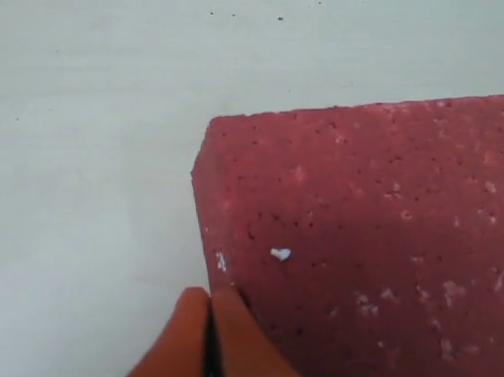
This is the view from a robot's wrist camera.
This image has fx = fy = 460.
- distance camera the loose brick @ (364, 260)
[inches] Answer in a sentence.
- The image puts the loose brick @ (364, 260) at a depth of 4.5 inches.
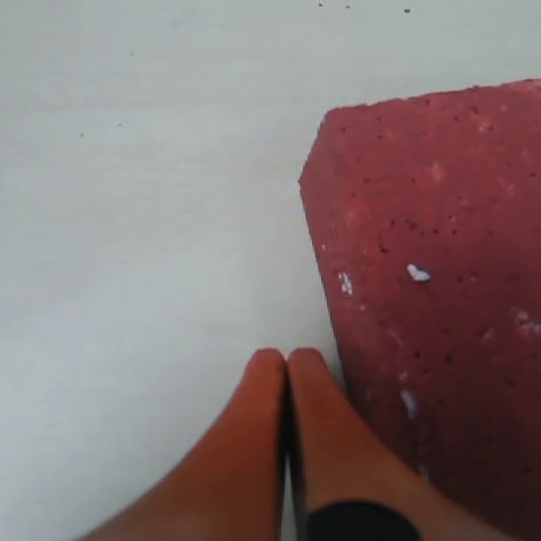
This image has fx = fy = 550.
- distance camera the brick @ (485, 316)
[inches] Answer in a sentence.
- The image puts the brick @ (485, 316) at a depth of 4.3 inches.
